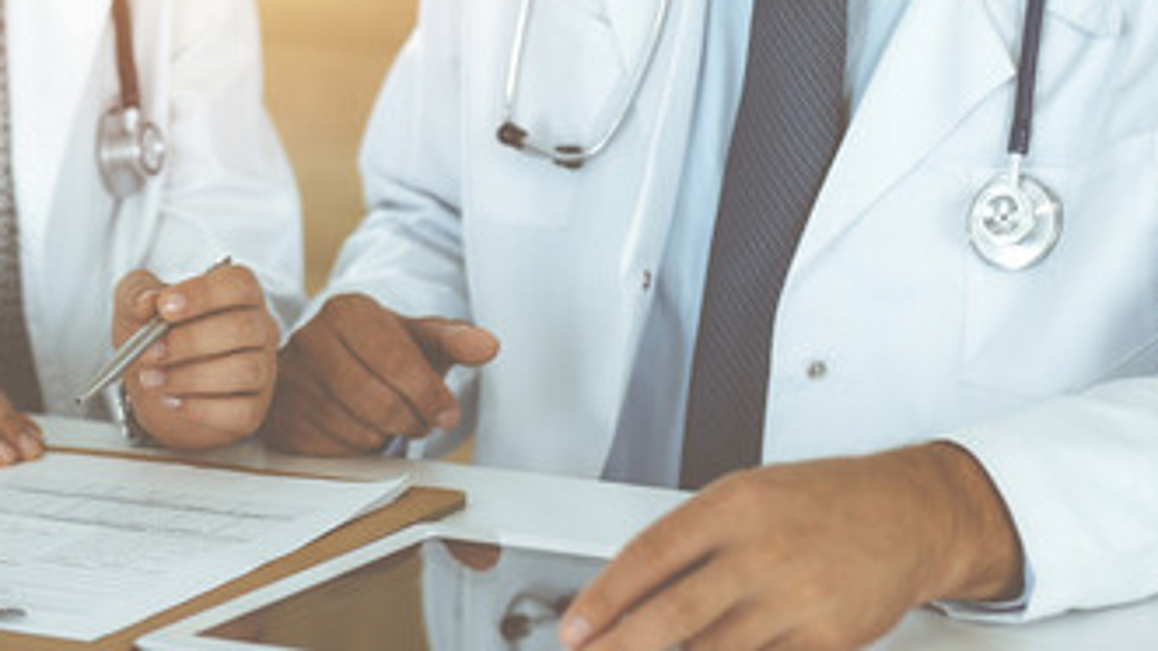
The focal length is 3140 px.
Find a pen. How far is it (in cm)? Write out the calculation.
Location: (134, 348)
Endpoints: (75, 404), (225, 257)
Size in the image = sqrt((225 - 75)^2 + (404 - 257)^2) = 210 px
True size ≈ 9.5 cm
Depth = focal length * true size / size in the image = 3140 * 9.5 / 210 = 142.0 cm
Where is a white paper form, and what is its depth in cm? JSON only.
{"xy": [82, 537], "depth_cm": 128.8}
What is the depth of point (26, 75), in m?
1.755
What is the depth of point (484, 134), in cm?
163.3
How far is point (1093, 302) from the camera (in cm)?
144.0
